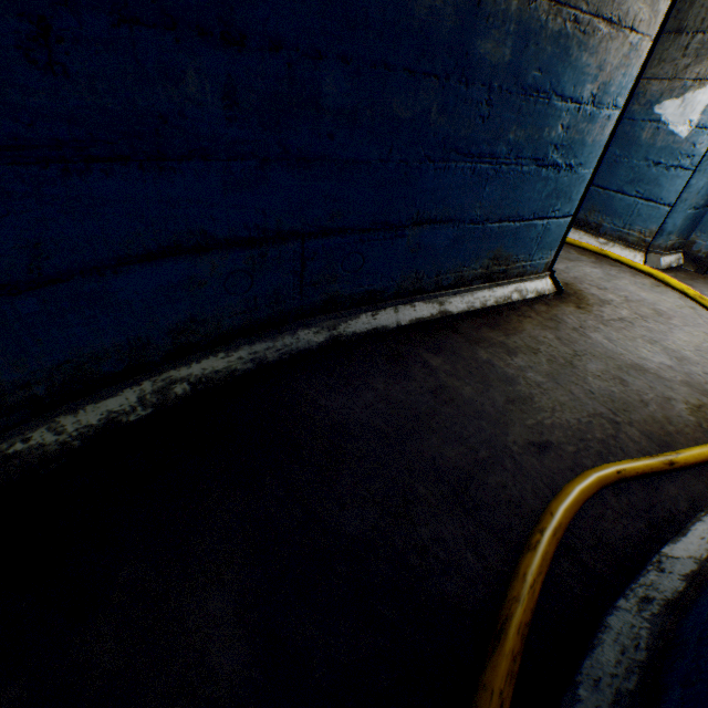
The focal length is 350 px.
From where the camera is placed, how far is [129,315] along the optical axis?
1292 millimetres

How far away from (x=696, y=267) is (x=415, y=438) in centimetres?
440

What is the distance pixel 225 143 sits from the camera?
1223mm

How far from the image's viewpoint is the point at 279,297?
1.71 metres

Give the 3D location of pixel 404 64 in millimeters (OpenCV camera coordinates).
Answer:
(205, -1177, 1440)

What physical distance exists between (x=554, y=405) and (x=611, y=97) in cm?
190

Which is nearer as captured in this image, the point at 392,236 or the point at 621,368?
the point at 392,236

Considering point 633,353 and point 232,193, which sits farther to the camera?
point 633,353

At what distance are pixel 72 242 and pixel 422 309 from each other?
178 centimetres

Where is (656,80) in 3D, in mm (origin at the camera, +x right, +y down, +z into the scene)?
(2920, -2642, 3416)

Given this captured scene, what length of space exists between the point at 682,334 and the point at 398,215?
241 cm

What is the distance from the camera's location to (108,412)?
1348mm

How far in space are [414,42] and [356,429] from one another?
5.23 feet

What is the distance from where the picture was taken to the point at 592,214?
13.6ft

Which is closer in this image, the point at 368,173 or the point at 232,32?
the point at 232,32

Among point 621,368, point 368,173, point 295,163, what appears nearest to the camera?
point 295,163

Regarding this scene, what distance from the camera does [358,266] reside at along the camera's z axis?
1892mm

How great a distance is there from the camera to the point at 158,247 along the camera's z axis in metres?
1.25

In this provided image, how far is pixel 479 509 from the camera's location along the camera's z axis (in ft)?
4.24

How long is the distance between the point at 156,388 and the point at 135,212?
0.69m

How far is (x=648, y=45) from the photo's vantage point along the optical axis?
2.05 m

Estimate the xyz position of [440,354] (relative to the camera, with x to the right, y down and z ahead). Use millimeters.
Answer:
(507, 3, 2066)

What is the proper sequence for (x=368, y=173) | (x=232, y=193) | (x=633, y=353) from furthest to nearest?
(x=633, y=353) > (x=368, y=173) > (x=232, y=193)
